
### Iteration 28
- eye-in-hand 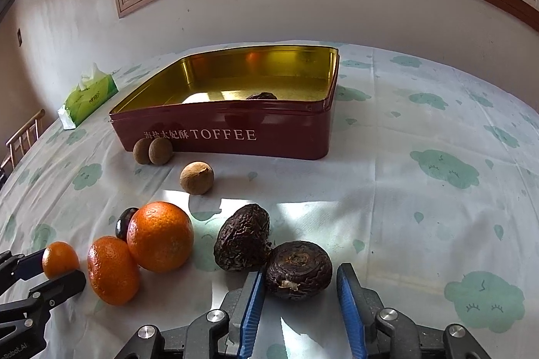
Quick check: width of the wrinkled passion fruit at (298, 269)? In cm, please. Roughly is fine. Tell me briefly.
It measures about 3 centimeters.


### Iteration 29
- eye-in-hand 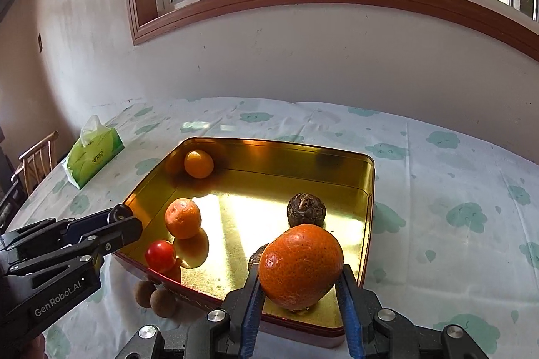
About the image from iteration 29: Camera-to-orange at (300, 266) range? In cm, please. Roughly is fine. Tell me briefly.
The orange at (300, 266) sits about 9 centimeters away.

